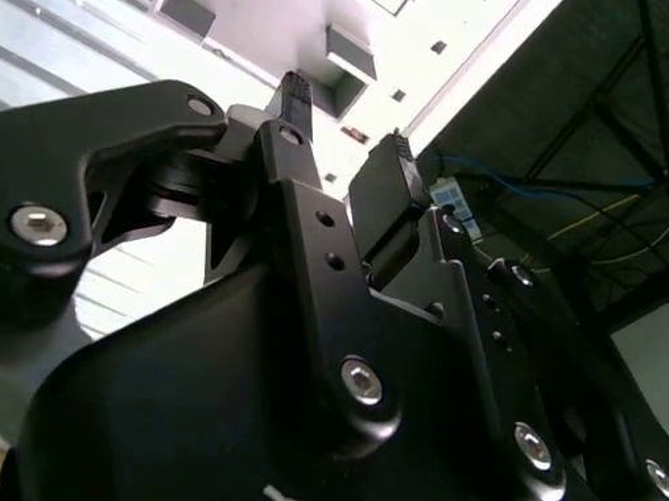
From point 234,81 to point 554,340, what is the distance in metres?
0.284

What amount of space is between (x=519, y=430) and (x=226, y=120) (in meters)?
0.083

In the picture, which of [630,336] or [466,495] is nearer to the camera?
[466,495]

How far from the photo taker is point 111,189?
91 mm

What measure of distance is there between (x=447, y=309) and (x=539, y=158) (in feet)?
4.482

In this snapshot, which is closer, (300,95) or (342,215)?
(342,215)

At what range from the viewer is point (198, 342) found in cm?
7.0

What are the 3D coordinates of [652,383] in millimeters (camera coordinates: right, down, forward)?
(709, 296, 1220)

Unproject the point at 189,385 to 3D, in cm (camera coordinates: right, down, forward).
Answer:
(-1.8, 1.7, 6.5)

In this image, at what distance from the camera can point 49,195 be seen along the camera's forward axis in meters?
0.070

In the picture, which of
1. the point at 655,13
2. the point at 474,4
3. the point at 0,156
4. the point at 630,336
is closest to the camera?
the point at 0,156

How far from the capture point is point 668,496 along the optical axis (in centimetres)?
9.3

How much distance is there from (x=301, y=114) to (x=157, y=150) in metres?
0.053

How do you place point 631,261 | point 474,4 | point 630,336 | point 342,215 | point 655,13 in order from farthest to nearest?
point 631,261
point 630,336
point 655,13
point 474,4
point 342,215

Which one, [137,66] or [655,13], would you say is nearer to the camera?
[137,66]

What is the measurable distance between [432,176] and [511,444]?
1.351 meters

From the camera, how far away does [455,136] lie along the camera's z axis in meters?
1.310

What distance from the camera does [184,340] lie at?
6.9 cm

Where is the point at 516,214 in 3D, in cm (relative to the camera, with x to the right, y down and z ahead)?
(49.3, -10.0, 145.1)

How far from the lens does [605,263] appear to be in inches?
62.36

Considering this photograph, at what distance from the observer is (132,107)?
9.6cm

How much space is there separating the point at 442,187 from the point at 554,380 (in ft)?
4.373

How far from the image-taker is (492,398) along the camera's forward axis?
82mm
